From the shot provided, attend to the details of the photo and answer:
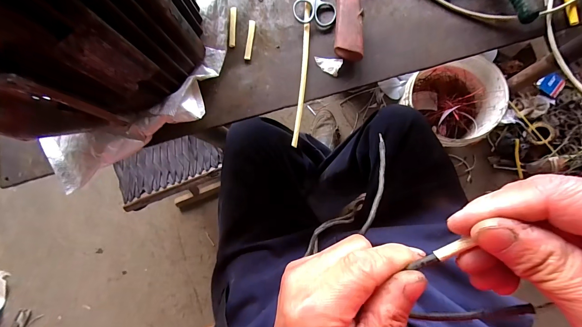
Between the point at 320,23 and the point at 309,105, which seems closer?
the point at 320,23

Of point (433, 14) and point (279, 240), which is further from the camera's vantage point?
point (279, 240)

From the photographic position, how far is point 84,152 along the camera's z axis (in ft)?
0.93

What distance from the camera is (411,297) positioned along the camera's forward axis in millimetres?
152

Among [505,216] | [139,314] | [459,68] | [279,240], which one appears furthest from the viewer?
[139,314]

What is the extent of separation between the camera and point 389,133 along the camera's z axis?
487 mm

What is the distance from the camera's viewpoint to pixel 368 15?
325 mm

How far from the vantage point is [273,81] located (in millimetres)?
324

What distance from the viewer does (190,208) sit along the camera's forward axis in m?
0.98

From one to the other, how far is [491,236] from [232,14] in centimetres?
33.9

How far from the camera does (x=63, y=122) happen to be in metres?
0.28

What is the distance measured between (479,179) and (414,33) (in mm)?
769

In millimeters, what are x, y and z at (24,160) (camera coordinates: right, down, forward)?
(-321, -4, 337)

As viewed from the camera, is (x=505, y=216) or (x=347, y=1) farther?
(x=347, y=1)

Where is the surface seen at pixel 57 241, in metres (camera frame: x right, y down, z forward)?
(-0.820, 0.273, 0.984)

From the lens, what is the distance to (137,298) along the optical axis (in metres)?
0.95

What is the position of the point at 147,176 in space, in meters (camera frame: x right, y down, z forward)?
(-0.362, 0.032, 0.707)

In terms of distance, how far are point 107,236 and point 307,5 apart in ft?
3.41

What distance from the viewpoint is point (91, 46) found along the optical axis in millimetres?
204

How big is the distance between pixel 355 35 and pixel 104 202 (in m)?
1.03

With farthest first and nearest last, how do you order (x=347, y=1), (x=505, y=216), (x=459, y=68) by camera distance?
(x=459, y=68) → (x=347, y=1) → (x=505, y=216)

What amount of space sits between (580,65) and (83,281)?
182.1 cm

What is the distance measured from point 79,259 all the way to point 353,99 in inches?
43.95
